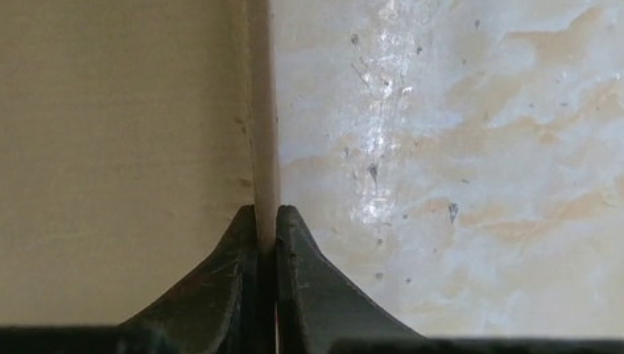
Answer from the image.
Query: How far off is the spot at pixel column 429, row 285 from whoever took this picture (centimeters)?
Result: About 19.5 centimeters
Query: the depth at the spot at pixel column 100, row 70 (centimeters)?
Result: About 16.0 centimeters
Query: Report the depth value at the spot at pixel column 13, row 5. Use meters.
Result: About 0.152 meters
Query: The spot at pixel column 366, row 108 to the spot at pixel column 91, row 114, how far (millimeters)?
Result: About 81 millimeters
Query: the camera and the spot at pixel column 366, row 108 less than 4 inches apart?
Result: Nope
